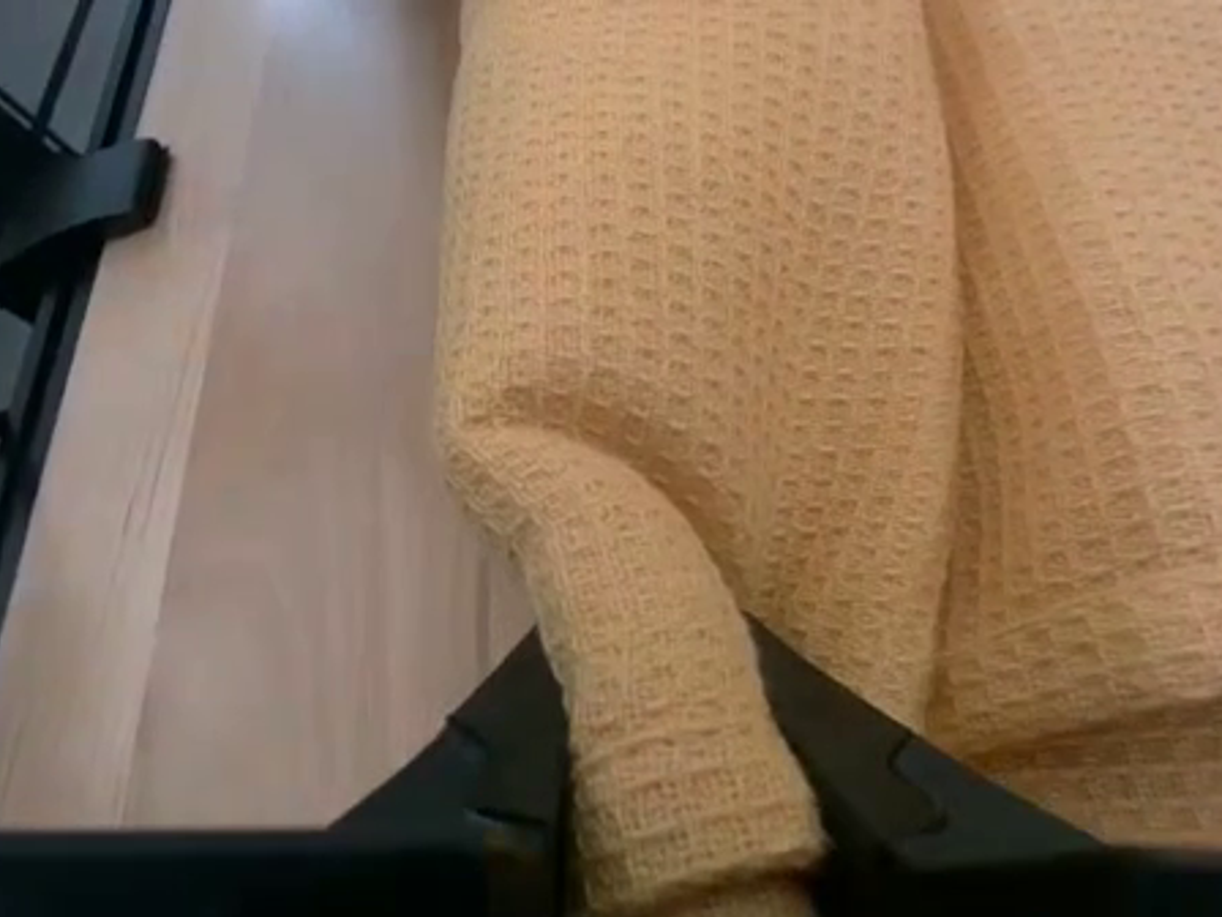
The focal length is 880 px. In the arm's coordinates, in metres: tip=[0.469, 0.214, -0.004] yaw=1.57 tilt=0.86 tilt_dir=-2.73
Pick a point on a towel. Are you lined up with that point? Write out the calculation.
Towel: at (680, 779)
Going straight down, the gripper lands at: (659, 646)
Offset right in the picture ≈ 0.013 m
Offset up in the picture ≈ -0.019 m
Picture right, in the arm's axes = (cos(yaw), sin(yaw)) = (cos(1.57), sin(1.57)) = (0.001, 1.000)
Picture up, in the arm's axes = (-sin(yaw), cos(yaw)) = (-1.000, 0.001)
Move = offset right * picture right + offset up * picture up = 0.013 * (0.001, 1.000) + (-0.019) * (-1.000, 0.001) = (0.019, 0.013) m
New position = tip + move = (0.469, 0.214) + (0.019, 0.013) = (0.488, 0.227) m
Length of the move = sqrt(0.019^2 + 0.013^2) = 0.023 m
Lined up (within 0.02 m)? 0.023 >= 0.02, so no
